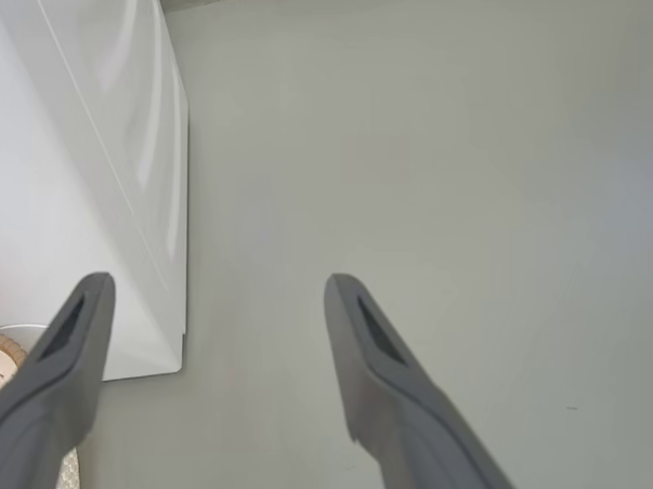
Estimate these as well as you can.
Could you estimate how far the surface at (225, 440) is from the camera?
44.2 centimetres

Which of the surface at (320, 419) and the surface at (246, 304) is the camera farther from?
The surface at (246, 304)

how far away is the surface at (545, 369) from the camera in this shot
46.4 centimetres

How much distance separates the camera from the surface at (549, 14)?
80.8 centimetres

